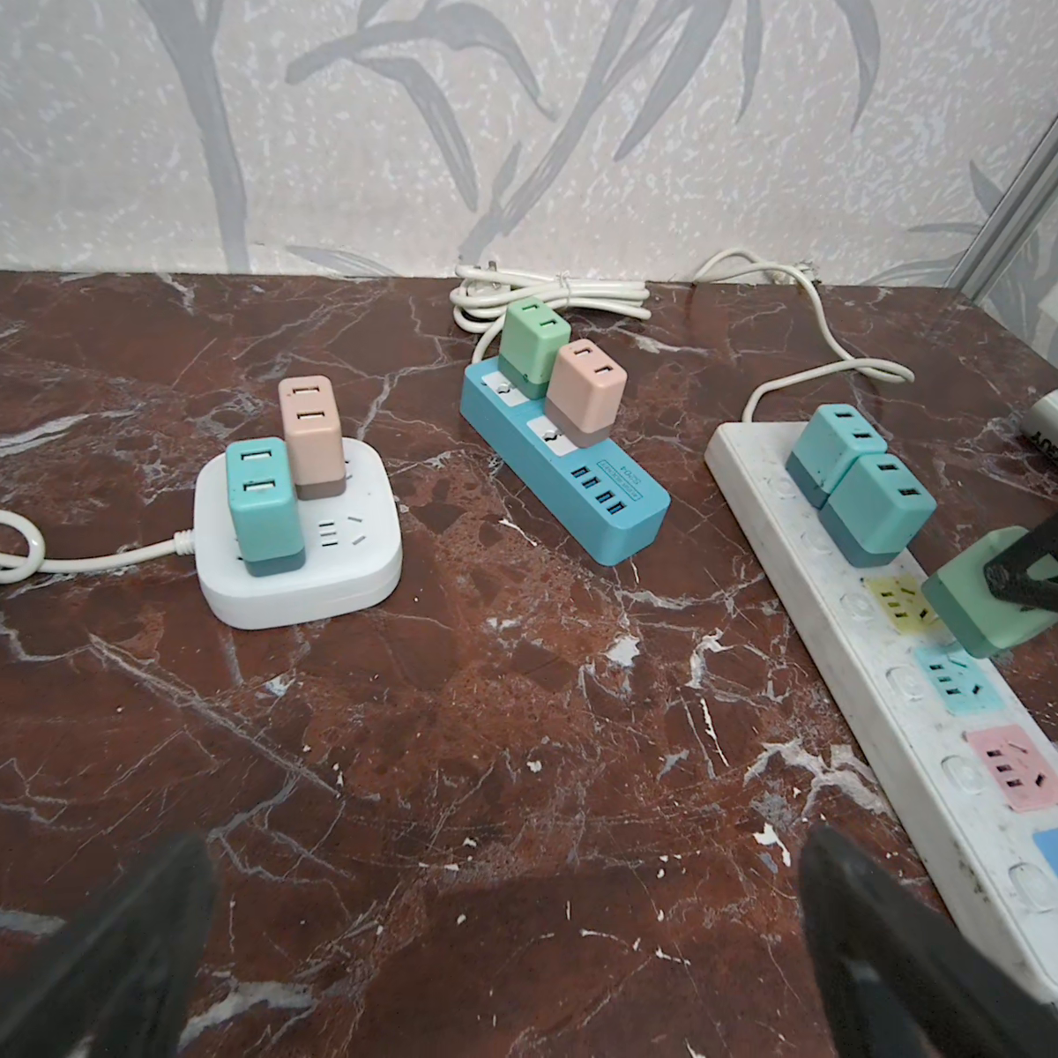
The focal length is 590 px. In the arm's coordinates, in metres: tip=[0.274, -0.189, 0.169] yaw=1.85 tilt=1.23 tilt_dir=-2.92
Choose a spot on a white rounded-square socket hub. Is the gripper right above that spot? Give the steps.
White rounded-square socket hub: at (346, 578)
Spot straight below the gripper: (428, 1013)
Gap right in the image ~ -0.054 m
Gap up in the image ~ 0.154 m
Image right, in the arm's axes = (cos(yaw), sin(yaw)) = (cos(1.85), sin(1.85)) = (-0.276, 0.961)
Image up, in the arm's axes = (-sin(yaw), cos(yaw)) = (-0.961, -0.276)
Move = gap right * image right + gap up * image up = -0.054 * (-0.276, 0.961) + 0.154 * (-0.961, -0.276) = (-0.133, -0.094) m
Goal = tip + move = (0.274, -0.189) + (-0.133, -0.094) = (0.141, -0.283) m
Length of the move = sqrt((-0.133)**2 + (-0.094)**2) = 0.163 m
Lined up (within 0.02 m)? 0.163 >= 0.02, so no
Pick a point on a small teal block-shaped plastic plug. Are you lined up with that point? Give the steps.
Small teal block-shaped plastic plug: at (881, 504)
Spot straight below the gripper: (428, 1013)
Gap right in the image ~ 0.219 m
Gap up in the image ~ 0.193 m
Image right, in the arm's axes = (cos(yaw), sin(yaw)) = (cos(1.85), sin(1.85)) = (-0.276, 0.961)
Image up, in the arm's axes = (-sin(yaw), cos(yaw)) = (-0.961, -0.276)
Move = gap right * image right + gap up * image up = 0.219 * (-0.276, 0.961) + 0.193 * (-0.961, -0.276) = (-0.246, 0.157) m
Goal = tip + move = (0.274, -0.189) + (-0.246, 0.157) = (0.028, -0.032) m
Length of the move = sqrt((-0.246)**2 + 0.157**2) = 0.292 m
Lined up (within 0.02 m)? 0.292 >= 0.02, so no
